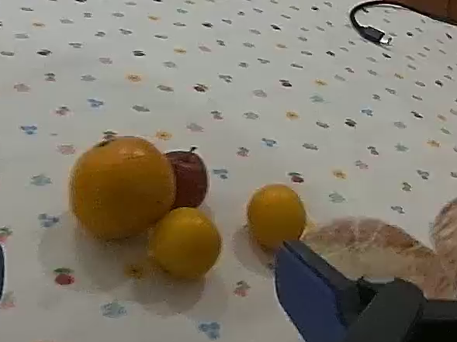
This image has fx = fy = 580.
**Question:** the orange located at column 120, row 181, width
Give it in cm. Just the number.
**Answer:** 3.8

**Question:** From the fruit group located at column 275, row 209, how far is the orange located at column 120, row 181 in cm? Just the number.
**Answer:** 6.4

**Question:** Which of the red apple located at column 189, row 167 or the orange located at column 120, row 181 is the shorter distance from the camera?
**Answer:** orange

